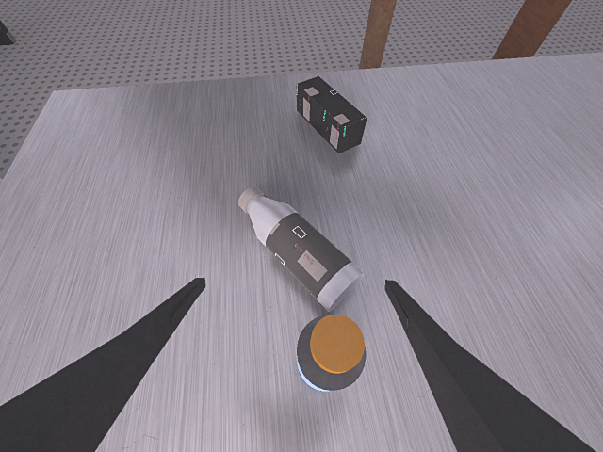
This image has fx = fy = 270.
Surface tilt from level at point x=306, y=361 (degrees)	66
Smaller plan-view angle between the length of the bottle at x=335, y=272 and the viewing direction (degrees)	44
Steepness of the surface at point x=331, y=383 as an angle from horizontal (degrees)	66
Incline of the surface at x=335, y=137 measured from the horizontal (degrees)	90
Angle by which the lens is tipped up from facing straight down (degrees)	32
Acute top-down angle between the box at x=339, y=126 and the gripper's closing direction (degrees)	57
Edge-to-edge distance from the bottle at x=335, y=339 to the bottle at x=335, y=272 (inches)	0.7
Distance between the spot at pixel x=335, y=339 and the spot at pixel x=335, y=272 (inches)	3.7
